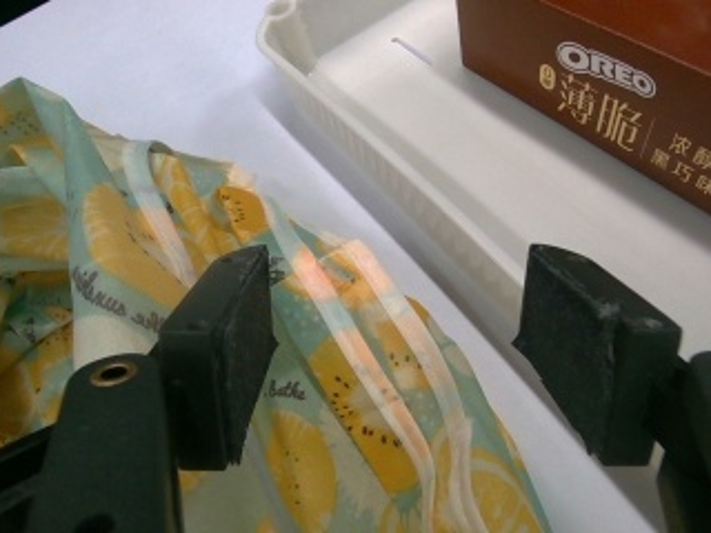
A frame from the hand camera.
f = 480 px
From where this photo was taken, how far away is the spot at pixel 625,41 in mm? about 155 mm
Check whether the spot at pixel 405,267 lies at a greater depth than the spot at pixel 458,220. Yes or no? yes
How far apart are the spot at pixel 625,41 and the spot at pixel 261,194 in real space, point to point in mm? about 139 mm
